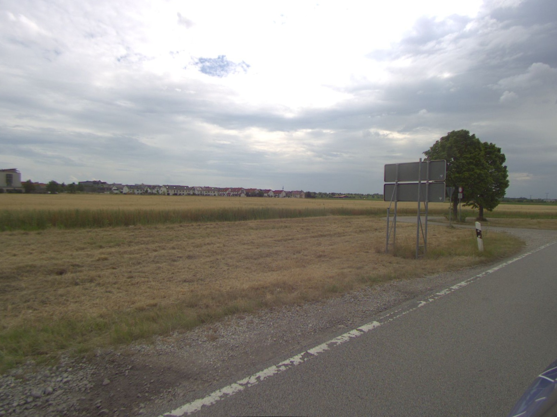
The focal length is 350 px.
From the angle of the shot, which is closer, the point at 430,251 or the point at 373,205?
the point at 430,251

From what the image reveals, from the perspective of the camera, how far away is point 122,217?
1831cm

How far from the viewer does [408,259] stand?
31.4 feet

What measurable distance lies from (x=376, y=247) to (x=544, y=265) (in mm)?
4258

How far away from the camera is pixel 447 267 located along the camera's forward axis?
8127mm

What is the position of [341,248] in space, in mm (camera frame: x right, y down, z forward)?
(2178, 1326, 11977)

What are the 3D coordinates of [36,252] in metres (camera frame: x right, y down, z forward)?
(-6.57, 1.15, 9.26)

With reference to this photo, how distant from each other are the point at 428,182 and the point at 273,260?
5.50m

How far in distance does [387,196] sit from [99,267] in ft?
29.7

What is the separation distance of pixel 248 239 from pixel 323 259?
14.5ft

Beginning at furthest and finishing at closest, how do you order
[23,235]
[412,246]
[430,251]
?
1. [23,235]
2. [412,246]
3. [430,251]

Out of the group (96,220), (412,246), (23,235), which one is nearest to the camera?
(412,246)

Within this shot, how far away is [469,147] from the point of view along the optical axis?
105 feet

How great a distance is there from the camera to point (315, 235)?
1586 cm

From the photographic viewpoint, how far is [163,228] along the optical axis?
16.5 m

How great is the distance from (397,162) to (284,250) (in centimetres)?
471

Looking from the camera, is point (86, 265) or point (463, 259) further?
point (463, 259)

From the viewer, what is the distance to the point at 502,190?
35314 millimetres

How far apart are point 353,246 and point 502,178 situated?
3023 centimetres

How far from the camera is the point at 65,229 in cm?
1492

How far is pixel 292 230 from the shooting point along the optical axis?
1684cm

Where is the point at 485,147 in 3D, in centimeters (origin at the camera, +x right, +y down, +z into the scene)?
(1948, -551, 3282)

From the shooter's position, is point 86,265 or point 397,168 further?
point 397,168
